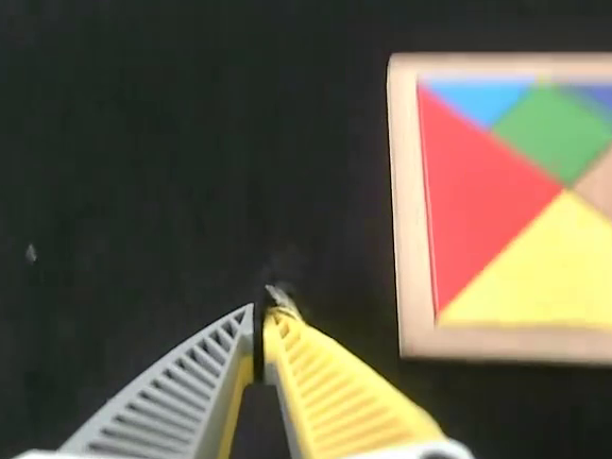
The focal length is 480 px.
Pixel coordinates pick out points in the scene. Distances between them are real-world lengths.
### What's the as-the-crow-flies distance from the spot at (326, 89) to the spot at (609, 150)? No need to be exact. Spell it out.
one hundred five millimetres

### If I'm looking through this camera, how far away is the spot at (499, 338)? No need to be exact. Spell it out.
one hundred fifty-six millimetres

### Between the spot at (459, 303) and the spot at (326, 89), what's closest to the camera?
the spot at (459, 303)

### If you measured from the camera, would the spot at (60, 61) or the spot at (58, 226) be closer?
the spot at (58, 226)

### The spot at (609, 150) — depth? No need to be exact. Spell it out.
one hundred seventy-eight millimetres

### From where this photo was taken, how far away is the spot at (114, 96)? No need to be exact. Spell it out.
one hundred eighty-nine millimetres

